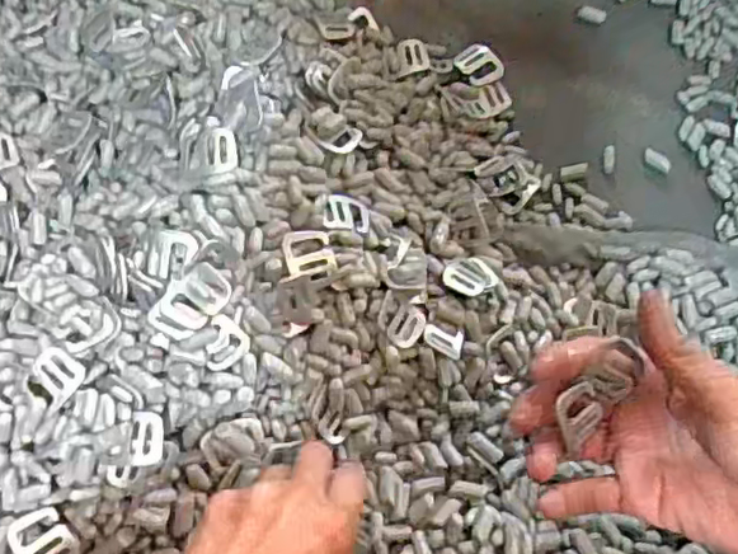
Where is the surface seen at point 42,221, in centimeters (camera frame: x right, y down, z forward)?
(-20.0, -3.4, 47.0)

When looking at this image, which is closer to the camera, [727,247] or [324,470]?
[324,470]

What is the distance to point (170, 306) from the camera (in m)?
0.383

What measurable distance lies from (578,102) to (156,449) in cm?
36.7

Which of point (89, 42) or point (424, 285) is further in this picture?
point (89, 42)

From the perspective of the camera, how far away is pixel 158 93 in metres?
0.473

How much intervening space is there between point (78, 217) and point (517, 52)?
0.321 meters

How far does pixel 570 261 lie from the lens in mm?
504

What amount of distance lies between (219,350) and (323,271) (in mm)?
70

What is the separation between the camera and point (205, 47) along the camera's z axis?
1.588 ft

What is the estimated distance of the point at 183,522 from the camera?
0.390 metres

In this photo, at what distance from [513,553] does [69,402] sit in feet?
0.817

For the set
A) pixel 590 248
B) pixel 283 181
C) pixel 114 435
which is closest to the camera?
pixel 114 435

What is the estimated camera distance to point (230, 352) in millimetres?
398

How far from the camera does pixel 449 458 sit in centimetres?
44.5

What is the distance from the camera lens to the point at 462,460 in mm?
442

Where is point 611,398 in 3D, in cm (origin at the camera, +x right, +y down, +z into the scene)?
(10.9, 5.4, 34.2)

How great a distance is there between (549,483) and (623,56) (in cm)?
34.6

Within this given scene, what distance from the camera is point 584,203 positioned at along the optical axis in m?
0.511

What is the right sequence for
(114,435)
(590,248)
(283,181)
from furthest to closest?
1. (590,248)
2. (283,181)
3. (114,435)

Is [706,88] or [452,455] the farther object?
[706,88]

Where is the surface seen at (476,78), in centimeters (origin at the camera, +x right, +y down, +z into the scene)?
(7.5, -13.8, 53.2)

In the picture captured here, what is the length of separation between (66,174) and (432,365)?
0.255m
